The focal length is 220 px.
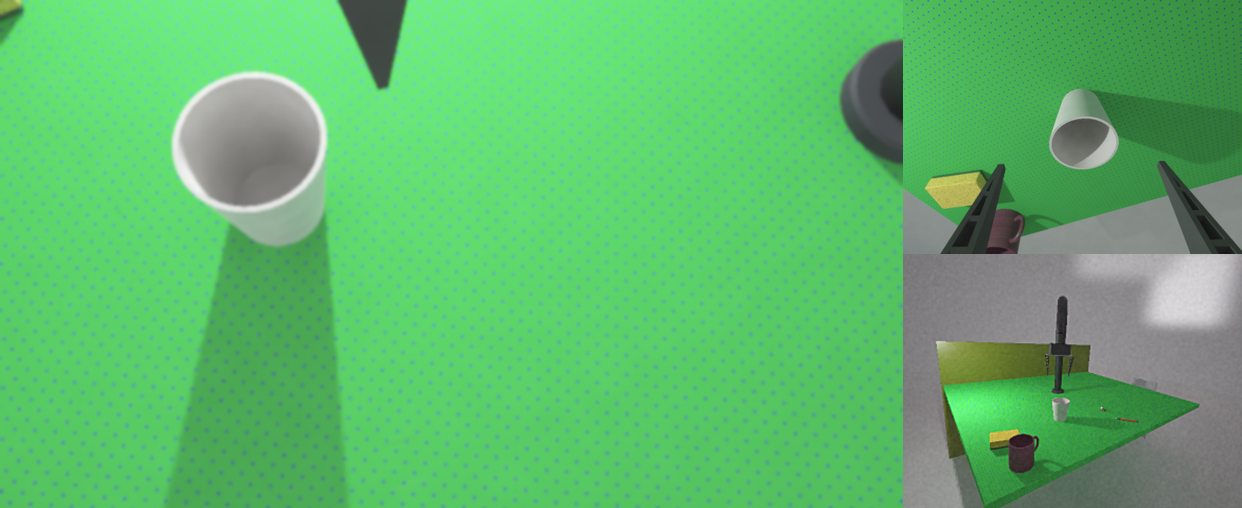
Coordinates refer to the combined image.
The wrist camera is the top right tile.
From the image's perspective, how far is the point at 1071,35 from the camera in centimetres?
29.1

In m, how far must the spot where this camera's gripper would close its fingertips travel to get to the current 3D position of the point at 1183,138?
0.317

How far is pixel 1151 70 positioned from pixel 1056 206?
36.3 centimetres

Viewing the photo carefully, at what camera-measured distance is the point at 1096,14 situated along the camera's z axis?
0.908 ft

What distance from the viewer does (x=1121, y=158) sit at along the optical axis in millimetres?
424

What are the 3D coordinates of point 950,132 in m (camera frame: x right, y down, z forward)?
(-0.211, 0.009, 0.382)

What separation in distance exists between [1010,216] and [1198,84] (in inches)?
18.17

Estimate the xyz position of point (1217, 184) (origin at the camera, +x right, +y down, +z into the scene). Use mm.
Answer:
(931, 369, 1411)

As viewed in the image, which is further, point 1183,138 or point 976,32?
point 1183,138

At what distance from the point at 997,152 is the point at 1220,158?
1.406ft

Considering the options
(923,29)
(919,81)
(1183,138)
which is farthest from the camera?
(1183,138)

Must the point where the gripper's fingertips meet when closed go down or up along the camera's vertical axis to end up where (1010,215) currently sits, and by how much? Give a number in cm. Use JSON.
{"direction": "down", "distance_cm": 17.7}

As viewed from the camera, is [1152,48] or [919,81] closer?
[1152,48]

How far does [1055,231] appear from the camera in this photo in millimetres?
1718

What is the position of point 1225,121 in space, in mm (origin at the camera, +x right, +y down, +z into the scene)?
(262, -9, 377)

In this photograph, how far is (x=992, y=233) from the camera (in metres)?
0.468

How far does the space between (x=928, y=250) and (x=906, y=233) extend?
0.927 feet

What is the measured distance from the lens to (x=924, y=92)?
337mm

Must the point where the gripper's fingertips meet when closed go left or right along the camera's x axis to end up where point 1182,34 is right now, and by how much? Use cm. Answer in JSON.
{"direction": "right", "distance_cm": 13.9}

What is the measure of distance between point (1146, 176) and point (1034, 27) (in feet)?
1.161

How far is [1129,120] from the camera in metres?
0.372

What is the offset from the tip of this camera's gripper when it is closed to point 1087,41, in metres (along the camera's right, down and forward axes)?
(0.013, -0.141, 0.148)

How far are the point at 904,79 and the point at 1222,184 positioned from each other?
1685mm

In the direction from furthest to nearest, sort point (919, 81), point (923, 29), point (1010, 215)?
point (1010, 215) > point (919, 81) > point (923, 29)

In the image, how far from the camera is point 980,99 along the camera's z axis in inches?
13.58

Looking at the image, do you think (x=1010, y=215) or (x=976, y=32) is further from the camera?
(x=1010, y=215)

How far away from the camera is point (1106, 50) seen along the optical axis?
303 mm
